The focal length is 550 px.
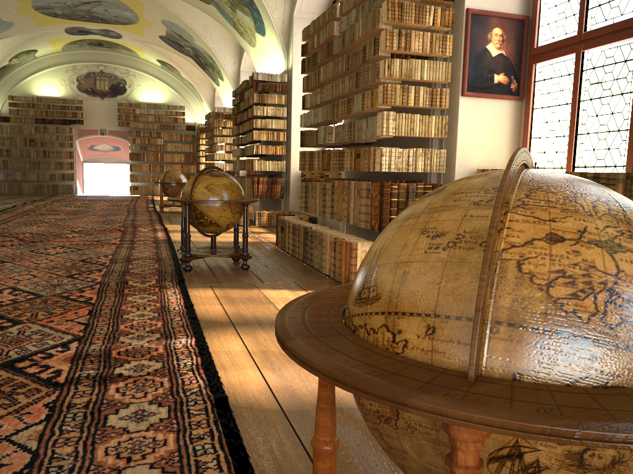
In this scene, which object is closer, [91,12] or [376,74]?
[376,74]

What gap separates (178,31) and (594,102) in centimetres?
1864

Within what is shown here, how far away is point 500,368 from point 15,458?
239 centimetres

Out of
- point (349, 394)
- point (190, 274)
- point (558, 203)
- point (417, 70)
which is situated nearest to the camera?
point (558, 203)

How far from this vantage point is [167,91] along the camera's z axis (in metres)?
29.7

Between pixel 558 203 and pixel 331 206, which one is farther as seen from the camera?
pixel 331 206

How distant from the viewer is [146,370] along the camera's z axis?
3673 mm

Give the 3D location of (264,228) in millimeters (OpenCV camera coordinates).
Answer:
(-1271, -475, 13494)

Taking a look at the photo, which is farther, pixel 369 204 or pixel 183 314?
pixel 369 204

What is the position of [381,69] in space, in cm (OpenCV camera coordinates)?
(75, -206, 633)

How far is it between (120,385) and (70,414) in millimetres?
458

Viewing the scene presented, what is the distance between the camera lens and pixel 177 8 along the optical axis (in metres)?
18.8

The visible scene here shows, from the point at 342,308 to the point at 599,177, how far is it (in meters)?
4.20

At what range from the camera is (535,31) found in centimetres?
647

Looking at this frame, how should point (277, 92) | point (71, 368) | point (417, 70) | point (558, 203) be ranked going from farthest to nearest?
point (277, 92)
point (417, 70)
point (71, 368)
point (558, 203)

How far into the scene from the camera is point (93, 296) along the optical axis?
5.78m

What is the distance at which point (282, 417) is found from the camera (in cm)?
308

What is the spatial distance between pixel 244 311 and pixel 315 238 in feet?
8.39

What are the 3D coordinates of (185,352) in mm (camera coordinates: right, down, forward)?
(-973, 777, 4059)

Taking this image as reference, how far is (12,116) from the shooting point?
26.9 metres

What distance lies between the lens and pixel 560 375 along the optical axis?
3.37 ft

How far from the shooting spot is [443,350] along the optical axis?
1.11 metres

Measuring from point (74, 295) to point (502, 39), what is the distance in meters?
5.73
